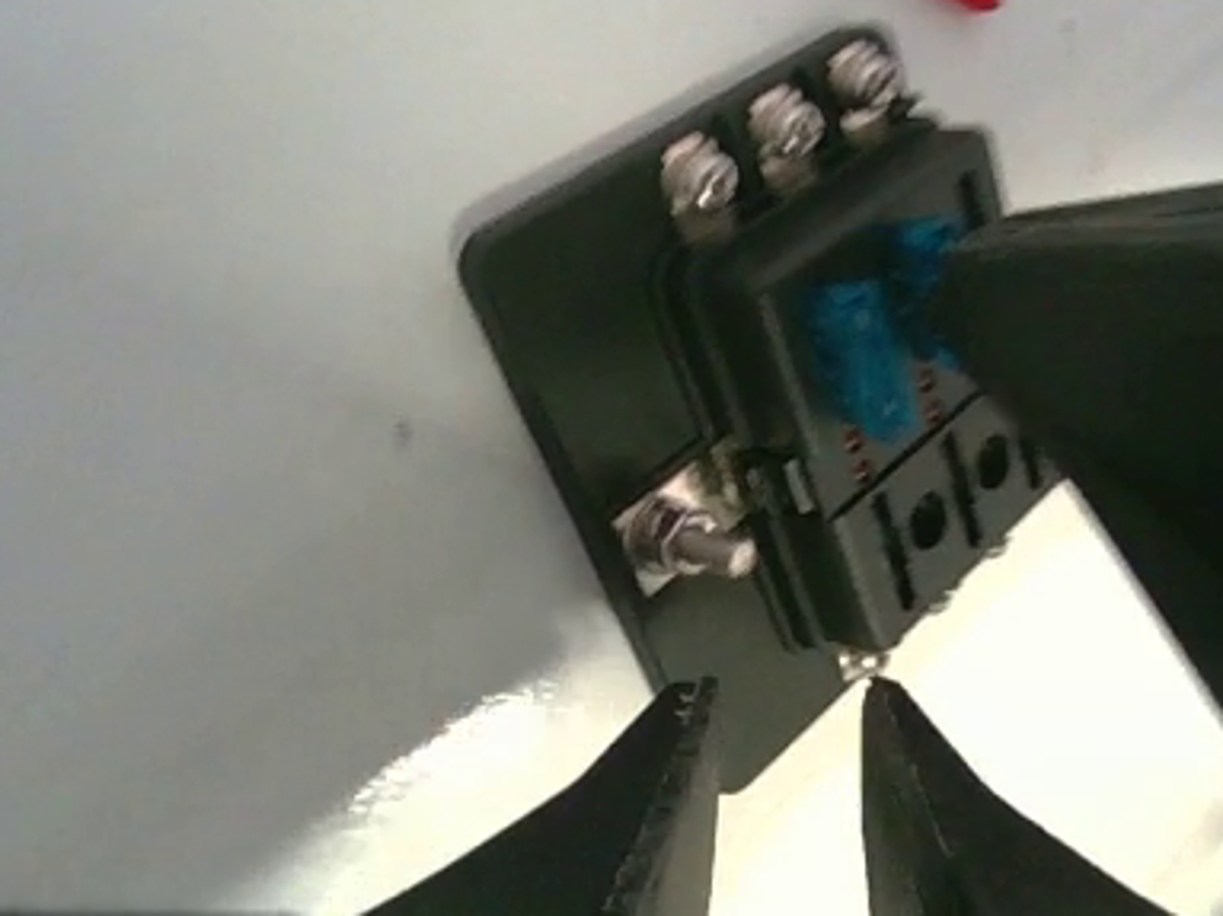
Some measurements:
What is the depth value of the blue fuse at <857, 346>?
14.8 centimeters
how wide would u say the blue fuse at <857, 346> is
1.1 centimeters
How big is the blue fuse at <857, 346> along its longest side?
2.0 centimeters
